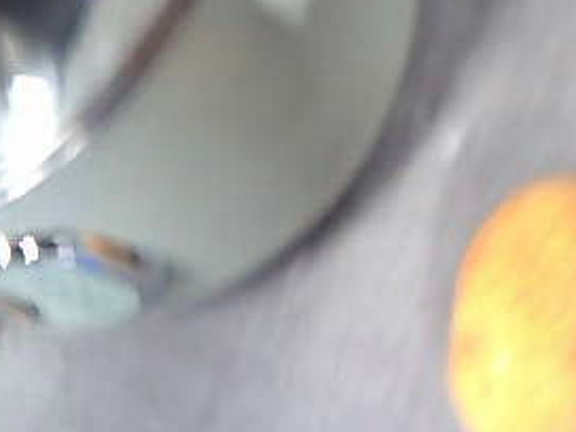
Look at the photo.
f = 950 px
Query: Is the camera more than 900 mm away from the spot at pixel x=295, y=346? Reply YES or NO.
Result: NO
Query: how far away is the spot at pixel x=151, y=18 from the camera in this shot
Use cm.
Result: approximately 26.6 cm
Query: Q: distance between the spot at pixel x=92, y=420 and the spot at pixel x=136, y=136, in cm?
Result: approximately 18.4 cm
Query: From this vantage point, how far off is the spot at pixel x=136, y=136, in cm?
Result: approximately 27.7 cm
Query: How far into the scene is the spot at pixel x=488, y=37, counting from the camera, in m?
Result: approximately 0.369 m
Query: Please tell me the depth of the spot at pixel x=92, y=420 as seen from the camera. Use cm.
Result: approximately 41.9 cm
